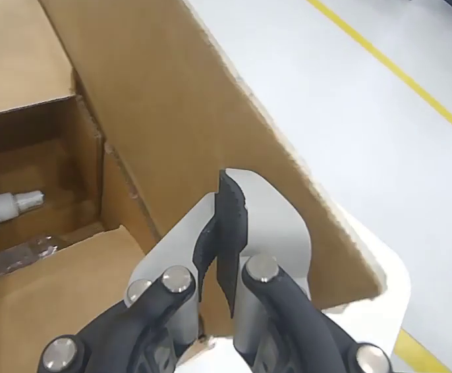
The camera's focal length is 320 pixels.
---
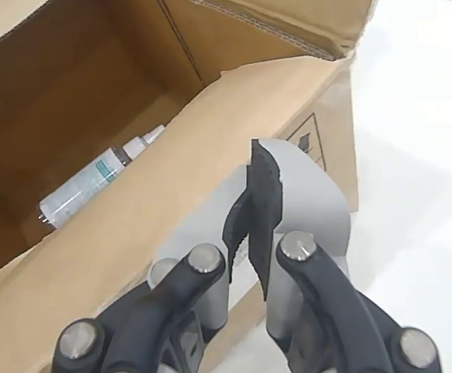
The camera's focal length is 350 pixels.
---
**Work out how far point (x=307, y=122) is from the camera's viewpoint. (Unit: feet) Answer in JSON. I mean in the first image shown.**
{"answer_ft": 4.7}

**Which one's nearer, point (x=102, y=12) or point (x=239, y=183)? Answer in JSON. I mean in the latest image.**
{"answer": "point (x=239, y=183)"}

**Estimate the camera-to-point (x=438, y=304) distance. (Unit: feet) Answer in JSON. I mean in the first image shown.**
{"answer_ft": 4.1}

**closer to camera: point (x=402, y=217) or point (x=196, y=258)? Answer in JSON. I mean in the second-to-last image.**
{"answer": "point (x=196, y=258)"}

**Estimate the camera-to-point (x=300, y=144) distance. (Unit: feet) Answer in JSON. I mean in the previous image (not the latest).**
{"answer_ft": 4.5}

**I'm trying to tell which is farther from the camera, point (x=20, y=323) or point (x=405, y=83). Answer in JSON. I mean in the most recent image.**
{"answer": "point (x=405, y=83)"}

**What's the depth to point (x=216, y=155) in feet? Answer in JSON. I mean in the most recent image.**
{"answer_ft": 0.5}

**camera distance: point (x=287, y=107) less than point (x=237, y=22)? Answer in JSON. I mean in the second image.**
{"answer": true}

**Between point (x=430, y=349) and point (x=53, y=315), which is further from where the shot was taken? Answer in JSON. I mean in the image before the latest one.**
{"answer": "point (x=430, y=349)"}

